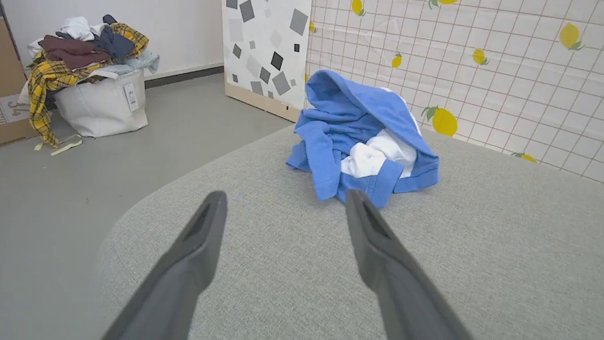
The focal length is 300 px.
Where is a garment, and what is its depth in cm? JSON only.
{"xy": [363, 152], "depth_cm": 32.7}
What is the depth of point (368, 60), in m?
1.066
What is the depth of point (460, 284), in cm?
24.8
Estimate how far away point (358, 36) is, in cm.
105.3
